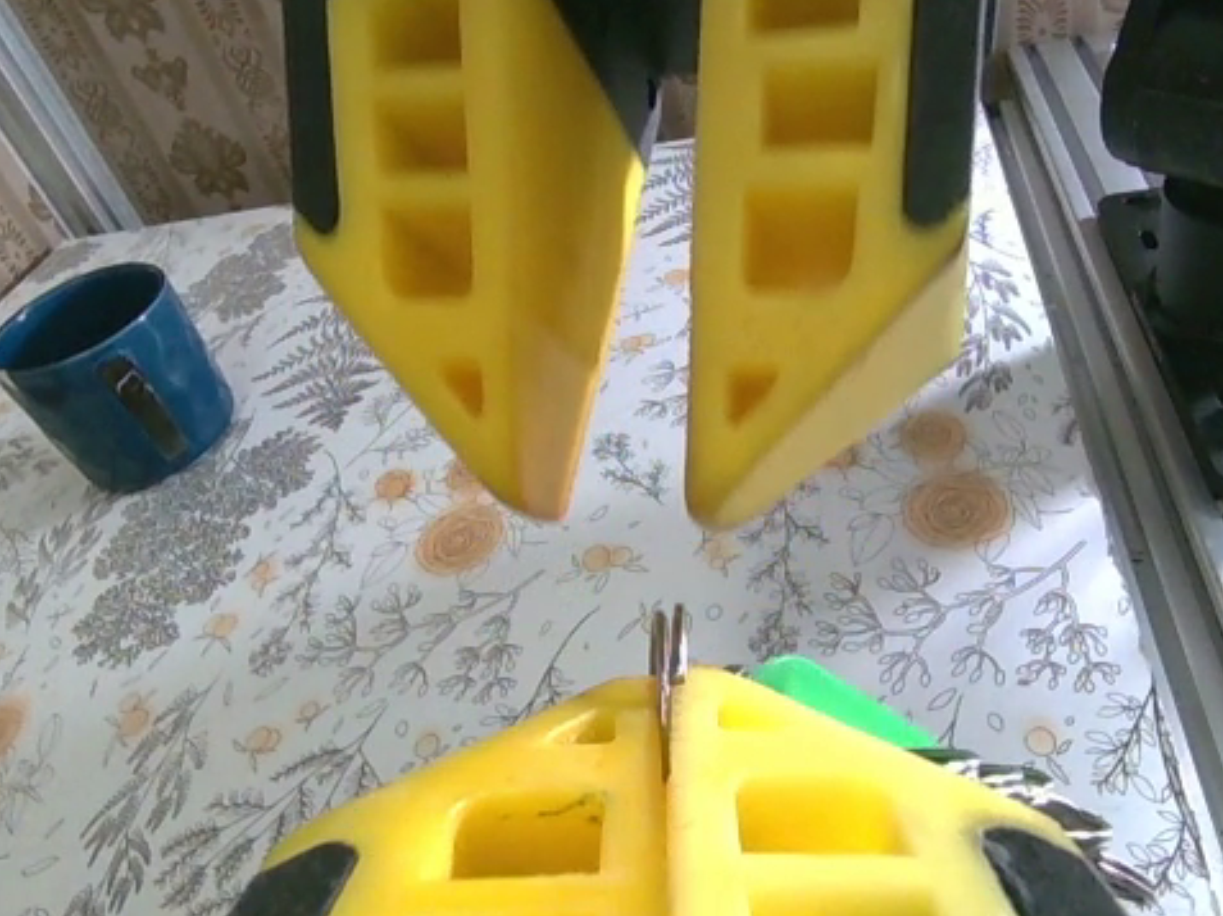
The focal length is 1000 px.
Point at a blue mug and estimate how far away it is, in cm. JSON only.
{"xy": [108, 363], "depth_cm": 45.4}
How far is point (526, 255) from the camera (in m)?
0.105
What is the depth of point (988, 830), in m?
0.063
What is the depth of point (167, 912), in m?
0.320
